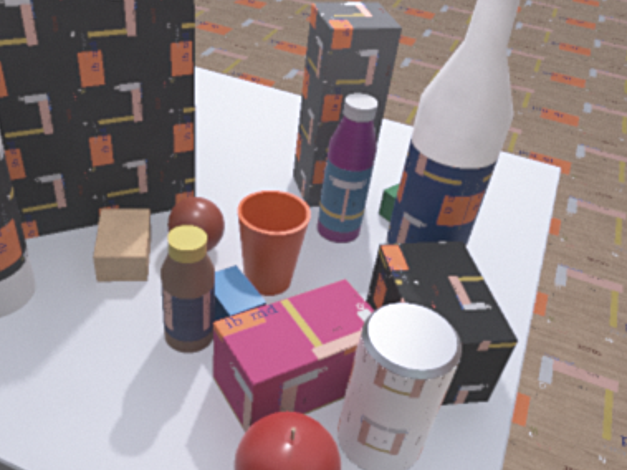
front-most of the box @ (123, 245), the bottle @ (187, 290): the bottle
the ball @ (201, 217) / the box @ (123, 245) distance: 7.7 cm
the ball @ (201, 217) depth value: 60.9 cm
